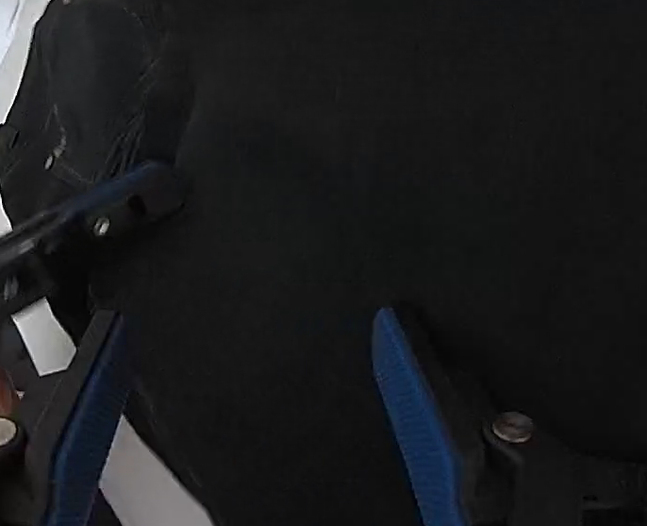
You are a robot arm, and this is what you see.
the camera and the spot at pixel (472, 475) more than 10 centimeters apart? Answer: No.
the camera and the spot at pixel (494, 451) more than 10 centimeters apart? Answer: No.
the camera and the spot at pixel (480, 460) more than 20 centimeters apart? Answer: No.
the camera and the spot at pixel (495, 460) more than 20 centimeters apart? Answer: No.
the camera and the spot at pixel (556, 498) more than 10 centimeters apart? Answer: No.
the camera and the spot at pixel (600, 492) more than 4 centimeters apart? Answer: Yes.
